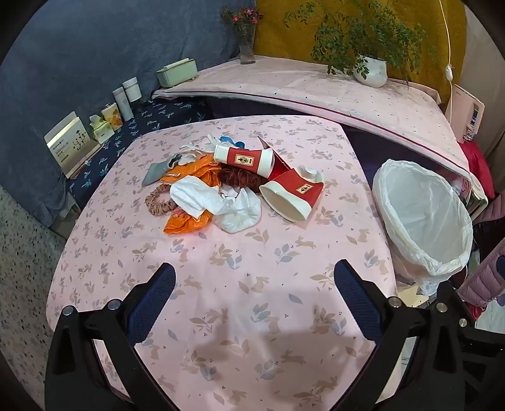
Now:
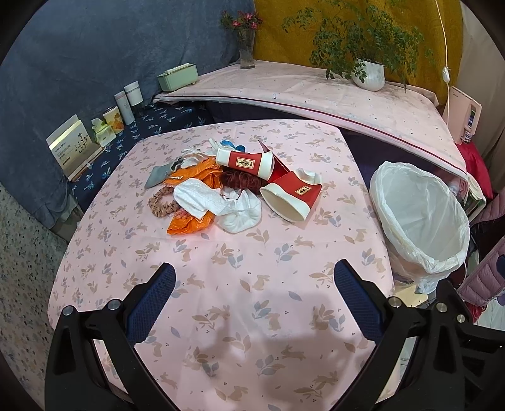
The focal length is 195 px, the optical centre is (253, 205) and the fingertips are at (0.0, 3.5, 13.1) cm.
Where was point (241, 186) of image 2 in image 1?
[240, 183]
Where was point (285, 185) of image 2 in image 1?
[286, 183]
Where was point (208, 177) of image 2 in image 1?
[206, 174]
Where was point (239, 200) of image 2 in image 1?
[238, 199]
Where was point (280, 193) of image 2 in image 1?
[281, 191]
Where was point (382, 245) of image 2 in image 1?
[385, 246]
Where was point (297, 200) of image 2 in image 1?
[298, 198]
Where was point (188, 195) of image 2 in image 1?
[185, 194]
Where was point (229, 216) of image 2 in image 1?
[227, 215]
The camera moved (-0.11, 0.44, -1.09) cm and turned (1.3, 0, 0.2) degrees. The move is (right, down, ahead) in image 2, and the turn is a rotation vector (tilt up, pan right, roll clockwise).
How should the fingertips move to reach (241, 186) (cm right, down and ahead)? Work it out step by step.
Same point in image 1: (240, 183)
Lens distortion: small
Without the rotation = (240, 183) rotated by (-1.3, 0, -0.2) degrees = (240, 188)
Shift in y = 188 - 186 = 2 px, too small to triangulate
Depth by eye ~ 31.6 cm
Right of the camera = (x - centre x) * depth / focal length = (241 - 253) * 31.6 / 195 = -1.9 cm
Down from the camera = (y - centre y) * depth / focal length = (186 - 205) * 31.6 / 195 = -3.1 cm
From the fingertips = (right, down, depth) - fingertips = (-1.9, -3.1, 31.6) - (0.0, 3.5, 13.1) = (-1.9, -6.6, 18.5) cm
Between the fingers? no
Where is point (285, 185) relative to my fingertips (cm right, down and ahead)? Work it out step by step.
Same point in image 1: (286, 183)
Lens distortion: small
Without the rotation = (286, 183) rotated by (-1.3, 0, -0.2) degrees = (286, 187)
Shift in y = 187 - 185 = 2 px, too small to triangulate
Depth by eye ~ 30.2 cm
Right of the camera ~ 5.1 cm
Down from the camera ~ -3.0 cm
From the fingertips = (right, down, depth) - fingertips = (5.1, -3.0, 30.2) - (0.0, 3.5, 13.1) = (5.1, -6.5, 17.1) cm
Between the fingers? no
